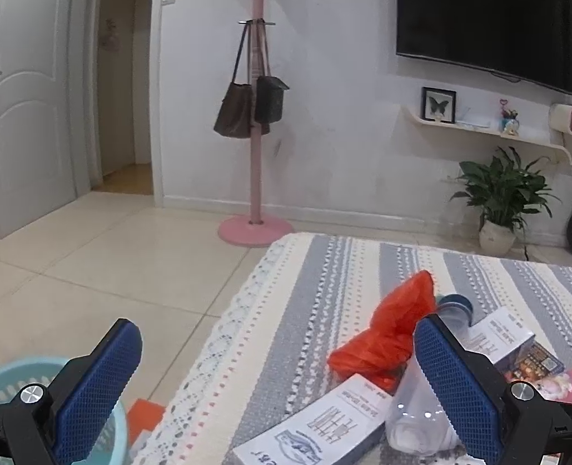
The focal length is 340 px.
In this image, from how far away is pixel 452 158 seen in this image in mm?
1575

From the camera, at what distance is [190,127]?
1.788 meters

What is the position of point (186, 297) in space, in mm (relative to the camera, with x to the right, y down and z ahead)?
(-338, 222, 1121)

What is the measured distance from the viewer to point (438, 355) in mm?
91

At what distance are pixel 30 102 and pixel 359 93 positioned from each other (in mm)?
1914

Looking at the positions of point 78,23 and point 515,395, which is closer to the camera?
point 515,395

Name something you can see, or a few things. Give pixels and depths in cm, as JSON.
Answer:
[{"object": "white carton", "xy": [312, 441], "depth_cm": 21.6}]

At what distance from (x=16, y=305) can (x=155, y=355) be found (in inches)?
25.20

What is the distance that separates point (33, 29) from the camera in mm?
1363

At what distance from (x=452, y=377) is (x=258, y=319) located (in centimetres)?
34.0

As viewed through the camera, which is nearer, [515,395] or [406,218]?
[515,395]

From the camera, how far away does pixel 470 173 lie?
141.7 centimetres

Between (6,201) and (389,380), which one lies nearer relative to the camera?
(389,380)

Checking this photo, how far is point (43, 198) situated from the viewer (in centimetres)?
178.9

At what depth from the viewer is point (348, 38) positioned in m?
1.466

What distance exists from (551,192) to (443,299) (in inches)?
71.69

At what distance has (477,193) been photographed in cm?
143.1

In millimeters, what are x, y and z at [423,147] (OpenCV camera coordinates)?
(692, -423, 1590)
